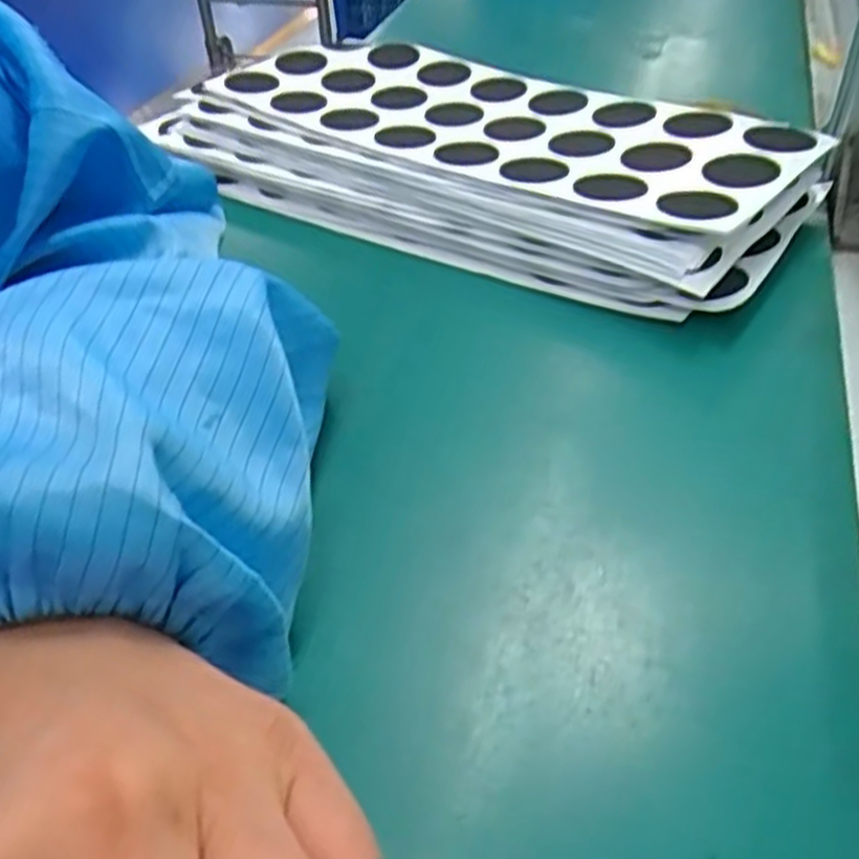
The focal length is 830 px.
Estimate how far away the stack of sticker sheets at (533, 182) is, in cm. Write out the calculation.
Edges: (149, 120), (785, 252)
Actual size ≈ 31.7 cm
Size in the image = √((785 - 149)² + (252 - 120)²) = 650 px
Distance from the camera = focal length · actual size / size in the image = 830 · 31.7 / 650 = 40.5 cm
